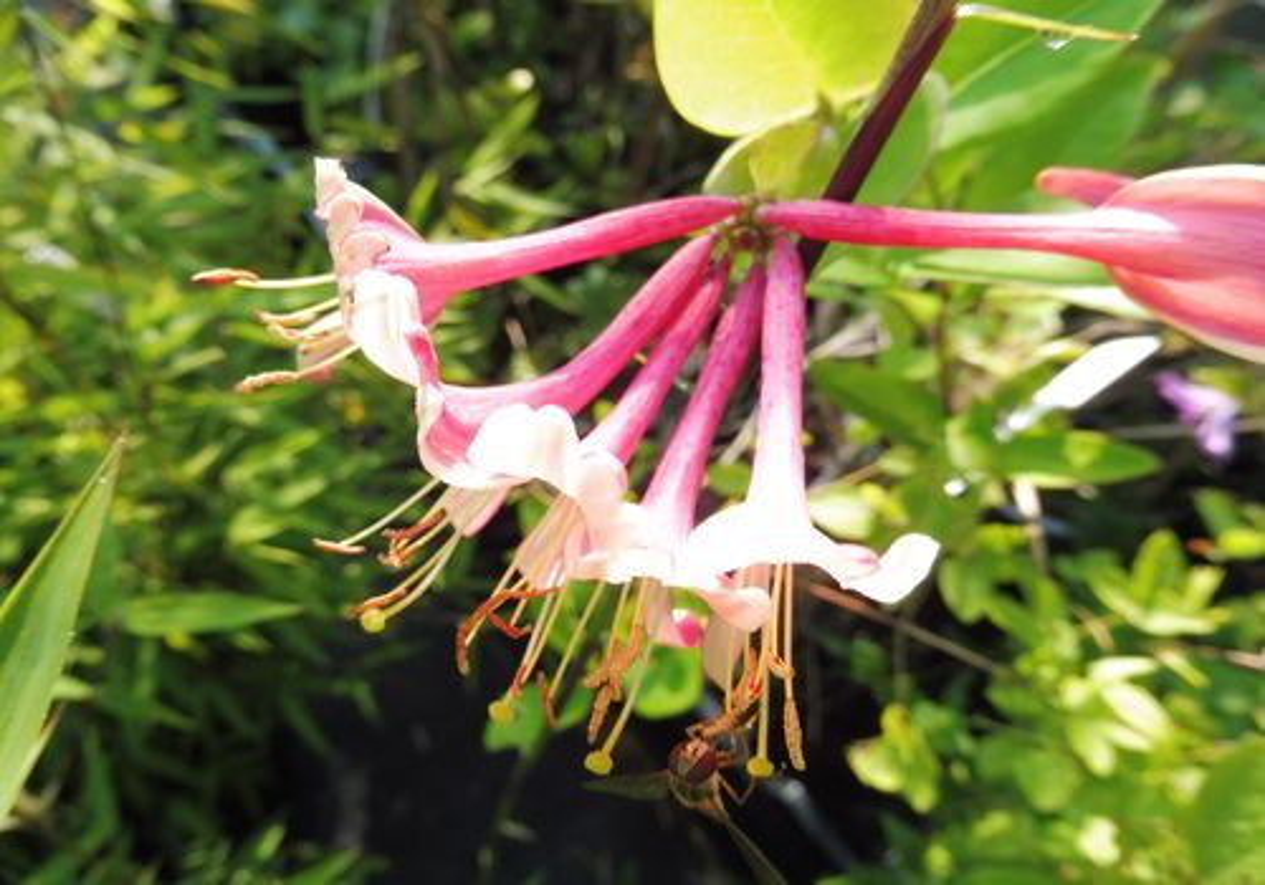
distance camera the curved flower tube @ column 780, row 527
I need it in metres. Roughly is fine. around 0.16 metres
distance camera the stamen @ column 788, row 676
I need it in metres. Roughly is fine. around 0.17 metres
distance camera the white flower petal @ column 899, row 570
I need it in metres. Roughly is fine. around 0.16 metres
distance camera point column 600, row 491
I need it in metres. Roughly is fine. around 0.16 metres
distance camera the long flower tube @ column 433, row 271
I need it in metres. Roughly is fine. around 0.18 metres
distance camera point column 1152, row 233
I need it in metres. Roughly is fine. around 0.18 metres
